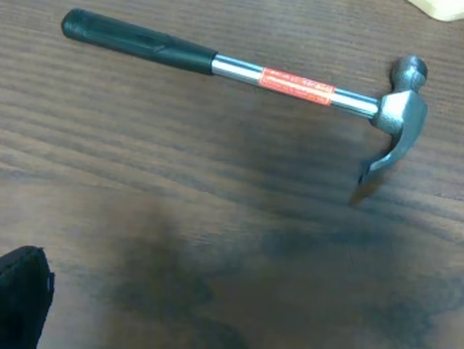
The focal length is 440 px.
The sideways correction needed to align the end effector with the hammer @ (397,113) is 6.0 centimetres to the right.
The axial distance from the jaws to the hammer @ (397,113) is 10.7 centimetres.
